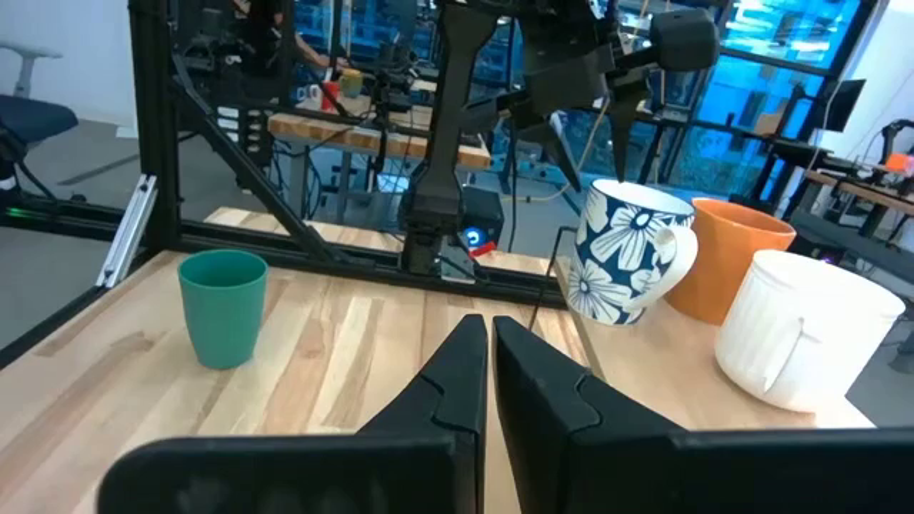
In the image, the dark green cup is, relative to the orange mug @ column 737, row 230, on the left.
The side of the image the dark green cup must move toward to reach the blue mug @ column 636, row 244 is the right.
